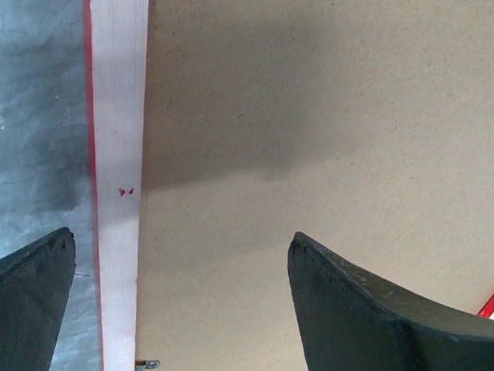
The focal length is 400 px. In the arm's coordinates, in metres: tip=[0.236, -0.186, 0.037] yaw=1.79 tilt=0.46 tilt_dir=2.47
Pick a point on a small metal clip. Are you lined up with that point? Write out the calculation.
Small metal clip: at (144, 364)
Going straight down, the gripper lands at: (165, 206)
Error right in the image ≈ -0.015 m
Error up in the image ≈ -0.112 m
Image right, in the arm's axes = (cos(yaw), sin(yaw)) = (cos(1.79), sin(1.79)) = (-0.217, 0.976)
Image up, in the arm's axes = (-sin(yaw), cos(yaw)) = (-0.976, -0.217)
Move = error right × image right + error up × image up = -0.015 × (-0.217, 0.976) + (-0.112) × (-0.976, -0.217) = (0.113, 0.010) m
New position = tip + move = (0.236, -0.186) + (0.113, 0.010) = (0.349, -0.176) m
Distance to move = √(0.113² + 0.010²) = 0.113 m
Lined up (within 0.02 m)? 0.113 ≥ 0.02, so no
